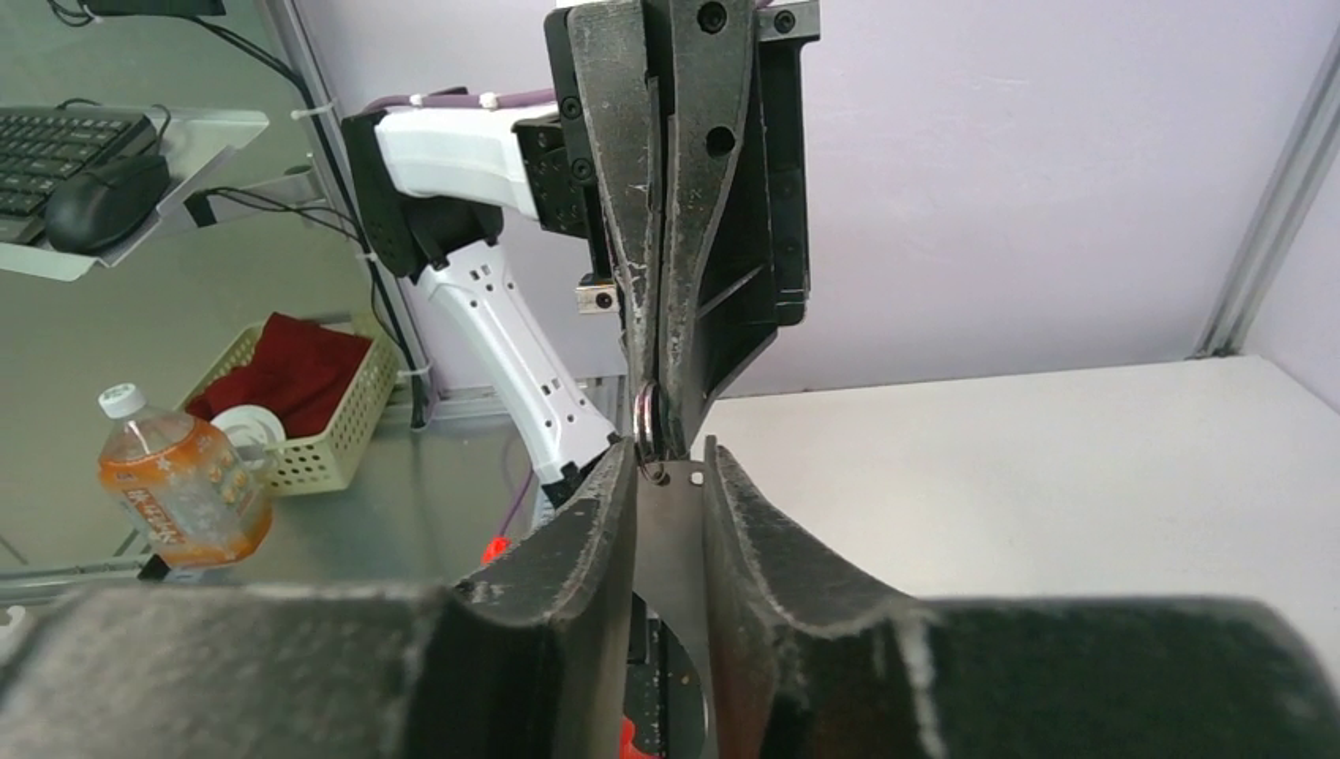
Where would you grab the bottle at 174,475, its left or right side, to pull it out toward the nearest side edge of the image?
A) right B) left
B
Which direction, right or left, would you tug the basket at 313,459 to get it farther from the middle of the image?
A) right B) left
B
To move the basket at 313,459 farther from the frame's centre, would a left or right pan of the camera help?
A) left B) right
B
